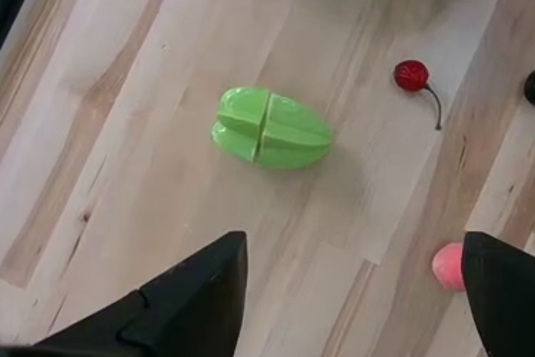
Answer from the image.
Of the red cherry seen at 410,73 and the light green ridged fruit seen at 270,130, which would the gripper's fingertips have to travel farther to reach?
red cherry
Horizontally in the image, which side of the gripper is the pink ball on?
right
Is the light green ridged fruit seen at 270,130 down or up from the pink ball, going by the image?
up
